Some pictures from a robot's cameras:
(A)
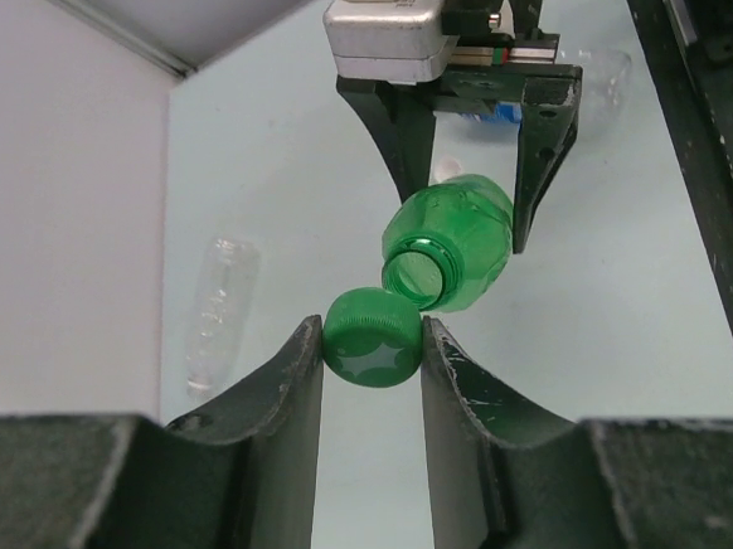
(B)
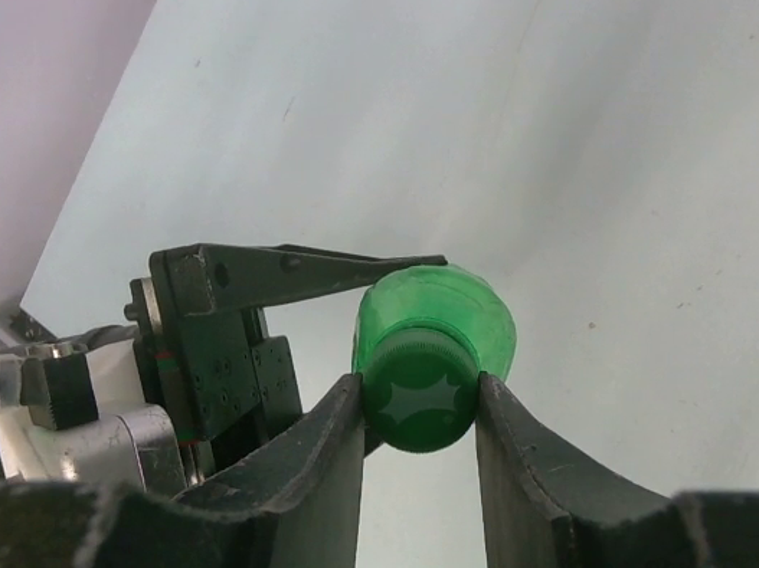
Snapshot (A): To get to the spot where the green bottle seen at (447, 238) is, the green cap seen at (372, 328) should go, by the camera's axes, 3.0 cm to the right, 2.9 cm up and 7.2 cm forward.
